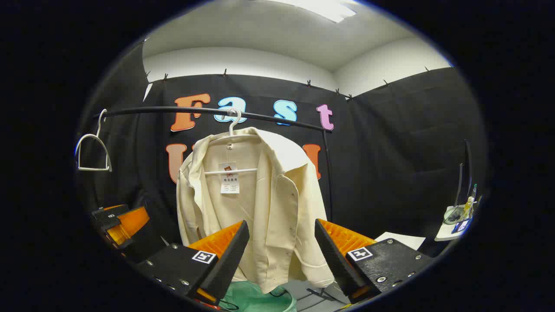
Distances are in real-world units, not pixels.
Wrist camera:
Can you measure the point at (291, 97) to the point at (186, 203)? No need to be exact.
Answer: 118 centimeters
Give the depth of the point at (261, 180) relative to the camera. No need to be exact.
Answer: 32 centimeters
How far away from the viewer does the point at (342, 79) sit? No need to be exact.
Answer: 213 centimeters
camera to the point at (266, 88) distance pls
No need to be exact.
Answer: 106 centimeters
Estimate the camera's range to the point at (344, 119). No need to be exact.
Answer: 134 centimeters
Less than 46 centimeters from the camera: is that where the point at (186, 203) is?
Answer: yes
